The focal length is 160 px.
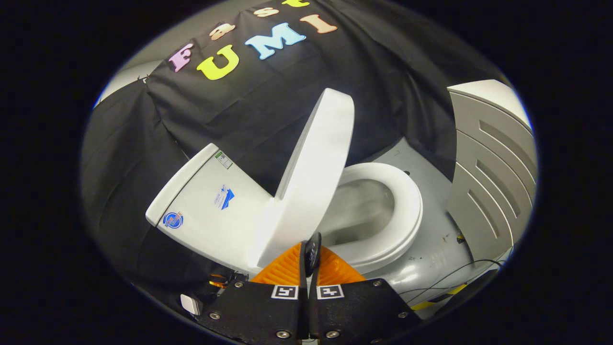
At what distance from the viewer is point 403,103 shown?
2.618ft

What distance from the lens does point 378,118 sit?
2.970ft

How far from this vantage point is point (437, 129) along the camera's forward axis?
0.67 meters

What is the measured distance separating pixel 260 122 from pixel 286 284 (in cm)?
98.8

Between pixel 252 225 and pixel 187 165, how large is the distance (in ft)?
0.87

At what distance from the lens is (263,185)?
1084 mm

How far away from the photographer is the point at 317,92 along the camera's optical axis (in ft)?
2.64

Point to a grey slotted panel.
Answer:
(493, 172)

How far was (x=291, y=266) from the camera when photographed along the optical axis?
9.7 centimetres

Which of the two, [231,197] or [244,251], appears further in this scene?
[231,197]

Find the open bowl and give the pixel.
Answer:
[359, 210]

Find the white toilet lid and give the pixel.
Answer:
(315,163)

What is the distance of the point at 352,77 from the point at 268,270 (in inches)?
41.80

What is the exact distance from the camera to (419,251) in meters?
0.38

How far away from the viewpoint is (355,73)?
0.73 metres

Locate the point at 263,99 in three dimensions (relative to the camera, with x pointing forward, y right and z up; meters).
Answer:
(0.821, -0.295, 0.558)

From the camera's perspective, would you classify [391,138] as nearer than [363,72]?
No

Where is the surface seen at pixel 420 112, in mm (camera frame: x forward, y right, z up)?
(704, 667, 467)

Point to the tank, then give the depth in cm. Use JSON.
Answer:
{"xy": [210, 201], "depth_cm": 33.4}

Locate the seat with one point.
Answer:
(407,210)

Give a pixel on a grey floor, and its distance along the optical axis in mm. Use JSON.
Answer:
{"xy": [431, 258], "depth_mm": 331}

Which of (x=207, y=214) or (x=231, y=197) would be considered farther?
(x=231, y=197)

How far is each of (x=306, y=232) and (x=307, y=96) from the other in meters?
0.92
